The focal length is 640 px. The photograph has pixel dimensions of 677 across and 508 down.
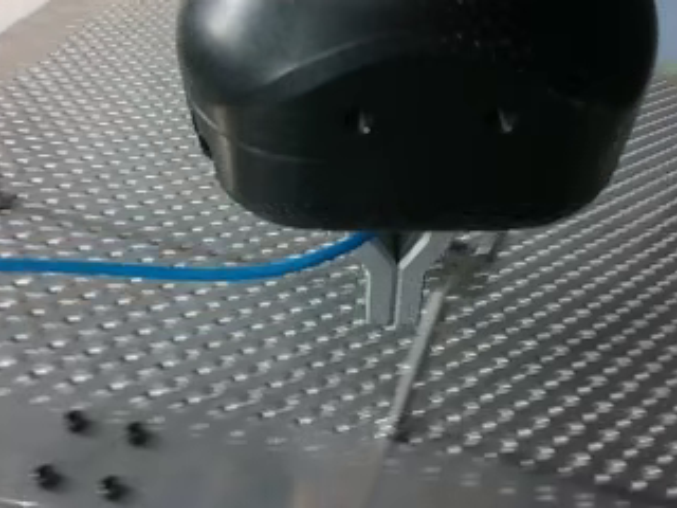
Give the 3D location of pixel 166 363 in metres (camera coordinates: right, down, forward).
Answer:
(-0.095, 0.060, 0.353)

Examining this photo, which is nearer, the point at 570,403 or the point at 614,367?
the point at 570,403

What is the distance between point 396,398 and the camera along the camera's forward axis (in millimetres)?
330

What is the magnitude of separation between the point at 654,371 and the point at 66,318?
35.8 cm

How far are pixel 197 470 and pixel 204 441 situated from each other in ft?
0.054

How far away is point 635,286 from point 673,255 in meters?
0.068

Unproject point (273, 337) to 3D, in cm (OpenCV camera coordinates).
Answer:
(-3.8, 4.9, 37.9)

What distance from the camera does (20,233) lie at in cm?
41.7

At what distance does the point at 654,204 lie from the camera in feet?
1.869

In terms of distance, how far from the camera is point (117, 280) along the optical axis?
0.396 meters

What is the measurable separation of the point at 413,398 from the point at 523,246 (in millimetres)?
186

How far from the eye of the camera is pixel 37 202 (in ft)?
1.452

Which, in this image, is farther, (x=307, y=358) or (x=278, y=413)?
(x=307, y=358)

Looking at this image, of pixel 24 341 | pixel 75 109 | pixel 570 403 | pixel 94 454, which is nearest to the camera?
pixel 94 454

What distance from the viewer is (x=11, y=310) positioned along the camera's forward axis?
36.6cm

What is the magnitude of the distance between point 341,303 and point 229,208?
0.120m

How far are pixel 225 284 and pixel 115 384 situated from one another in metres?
0.097

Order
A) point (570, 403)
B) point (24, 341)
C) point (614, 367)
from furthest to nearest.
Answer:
point (614, 367), point (570, 403), point (24, 341)

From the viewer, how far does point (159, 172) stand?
0.493 meters

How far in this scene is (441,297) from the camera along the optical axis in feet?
0.925

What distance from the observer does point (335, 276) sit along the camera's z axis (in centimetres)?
43.1

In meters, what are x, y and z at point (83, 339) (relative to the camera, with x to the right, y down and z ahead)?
(-0.141, 0.047, 0.357)
